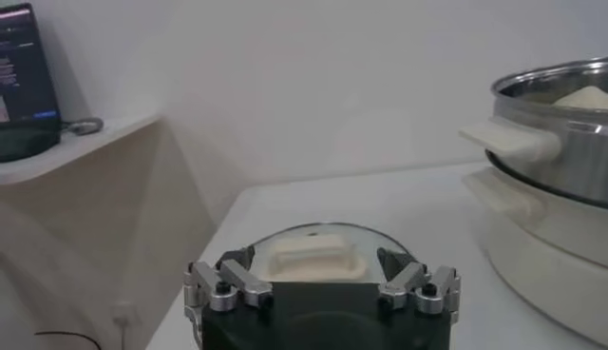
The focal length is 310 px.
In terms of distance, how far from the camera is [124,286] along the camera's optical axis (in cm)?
96.4

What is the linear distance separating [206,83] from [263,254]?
1.345 feet

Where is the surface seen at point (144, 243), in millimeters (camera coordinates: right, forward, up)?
(-459, 888, -192)

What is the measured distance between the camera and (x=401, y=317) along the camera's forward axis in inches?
5.45

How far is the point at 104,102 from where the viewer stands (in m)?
0.735

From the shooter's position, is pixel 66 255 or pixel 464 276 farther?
pixel 66 255

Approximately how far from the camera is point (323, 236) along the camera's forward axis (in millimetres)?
395

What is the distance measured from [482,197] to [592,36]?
50.1 centimetres

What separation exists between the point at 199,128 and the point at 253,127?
129mm

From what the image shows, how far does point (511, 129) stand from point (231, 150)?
58.7 cm

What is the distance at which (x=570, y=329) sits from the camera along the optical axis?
0.301 m

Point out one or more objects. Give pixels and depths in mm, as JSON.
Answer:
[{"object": "steamer", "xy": [560, 134], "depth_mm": 243}]

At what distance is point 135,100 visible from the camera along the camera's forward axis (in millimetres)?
722

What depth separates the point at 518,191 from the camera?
0.291m

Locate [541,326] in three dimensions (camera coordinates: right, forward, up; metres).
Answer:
(0.237, 0.310, -0.150)

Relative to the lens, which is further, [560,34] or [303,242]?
[560,34]

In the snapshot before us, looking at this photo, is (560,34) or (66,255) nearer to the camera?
(560,34)

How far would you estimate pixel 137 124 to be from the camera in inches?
25.20
